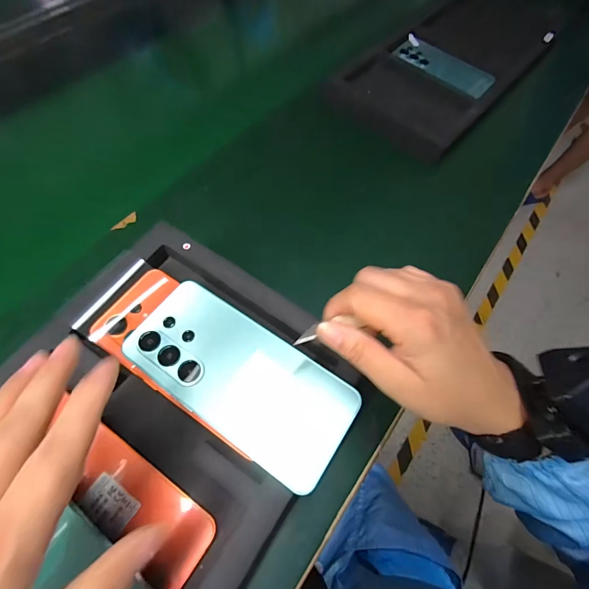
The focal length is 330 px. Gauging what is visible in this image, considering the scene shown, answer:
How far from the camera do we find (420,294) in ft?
0.617

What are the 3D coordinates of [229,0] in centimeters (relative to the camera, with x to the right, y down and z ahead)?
(-27.3, -123.8, 140.3)

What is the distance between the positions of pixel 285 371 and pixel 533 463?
162 millimetres

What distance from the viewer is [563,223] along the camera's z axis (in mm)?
1445

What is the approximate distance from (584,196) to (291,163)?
4.995 ft

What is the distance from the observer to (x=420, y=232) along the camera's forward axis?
48.0 centimetres

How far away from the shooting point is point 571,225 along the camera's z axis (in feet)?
4.717

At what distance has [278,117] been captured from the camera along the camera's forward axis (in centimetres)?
53.7

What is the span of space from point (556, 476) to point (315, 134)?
51.4cm

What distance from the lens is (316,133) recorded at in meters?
0.537

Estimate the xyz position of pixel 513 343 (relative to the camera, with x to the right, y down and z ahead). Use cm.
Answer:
(76.2, 17.1, 115.9)

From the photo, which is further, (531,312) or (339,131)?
(531,312)

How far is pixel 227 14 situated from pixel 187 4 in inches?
7.25

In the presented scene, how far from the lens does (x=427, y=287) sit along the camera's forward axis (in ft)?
0.642

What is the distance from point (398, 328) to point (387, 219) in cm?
36.3

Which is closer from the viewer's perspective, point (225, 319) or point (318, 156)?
point (225, 319)

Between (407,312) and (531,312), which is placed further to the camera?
(531,312)

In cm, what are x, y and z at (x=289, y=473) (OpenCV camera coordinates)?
(-0.3, 11.6, 21.6)

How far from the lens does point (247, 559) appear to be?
0.673 ft

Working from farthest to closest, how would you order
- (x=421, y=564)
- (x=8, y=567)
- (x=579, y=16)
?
(x=579, y=16), (x=421, y=564), (x=8, y=567)

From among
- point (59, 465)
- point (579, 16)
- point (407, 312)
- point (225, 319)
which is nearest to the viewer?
point (59, 465)

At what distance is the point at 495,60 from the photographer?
1.989ft

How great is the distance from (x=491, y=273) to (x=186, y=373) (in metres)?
1.335
